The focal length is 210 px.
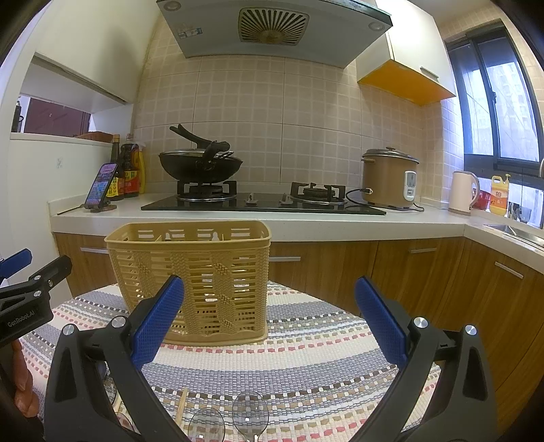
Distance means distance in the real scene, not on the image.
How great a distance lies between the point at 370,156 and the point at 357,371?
0.820 metres

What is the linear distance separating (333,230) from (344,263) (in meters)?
0.109

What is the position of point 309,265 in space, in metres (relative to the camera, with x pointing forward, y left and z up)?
(0.499, -0.094, -0.107)

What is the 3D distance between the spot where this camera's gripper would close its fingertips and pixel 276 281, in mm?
382

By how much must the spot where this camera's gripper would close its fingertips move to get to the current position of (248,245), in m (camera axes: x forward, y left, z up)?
(0.072, 0.023, 0.014)

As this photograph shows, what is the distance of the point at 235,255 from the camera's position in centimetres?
20.2

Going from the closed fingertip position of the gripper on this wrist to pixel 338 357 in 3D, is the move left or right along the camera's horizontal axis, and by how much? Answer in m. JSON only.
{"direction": "right", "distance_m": 0.085}

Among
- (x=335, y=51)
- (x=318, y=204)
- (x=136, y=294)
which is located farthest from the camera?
(x=335, y=51)

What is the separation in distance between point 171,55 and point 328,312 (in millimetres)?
1331

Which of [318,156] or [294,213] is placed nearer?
[294,213]

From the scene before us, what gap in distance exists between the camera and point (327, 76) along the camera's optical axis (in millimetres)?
914

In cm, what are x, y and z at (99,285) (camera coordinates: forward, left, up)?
(44.9, 51.8, -19.2)

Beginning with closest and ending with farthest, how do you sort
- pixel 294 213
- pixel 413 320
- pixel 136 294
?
pixel 413 320 < pixel 136 294 < pixel 294 213

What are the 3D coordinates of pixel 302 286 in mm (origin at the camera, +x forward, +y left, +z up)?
(513, -79, -164)

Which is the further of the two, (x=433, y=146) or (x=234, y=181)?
(x=433, y=146)

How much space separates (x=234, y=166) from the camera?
684 millimetres

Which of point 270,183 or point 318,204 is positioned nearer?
point 318,204

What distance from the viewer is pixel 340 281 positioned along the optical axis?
1.742 feet

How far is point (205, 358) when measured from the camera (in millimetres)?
209

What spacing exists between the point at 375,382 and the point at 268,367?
0.133 m

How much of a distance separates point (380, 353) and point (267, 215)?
1.217 feet

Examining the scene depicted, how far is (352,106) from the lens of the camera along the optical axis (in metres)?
0.965

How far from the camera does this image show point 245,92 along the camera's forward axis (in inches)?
35.36

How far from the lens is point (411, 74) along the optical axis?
2.193 feet

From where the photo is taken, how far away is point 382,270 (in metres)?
0.542

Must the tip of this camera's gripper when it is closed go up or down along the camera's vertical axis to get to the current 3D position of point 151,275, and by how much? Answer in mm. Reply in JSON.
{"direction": "down", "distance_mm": 21}

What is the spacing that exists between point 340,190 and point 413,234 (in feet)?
1.137
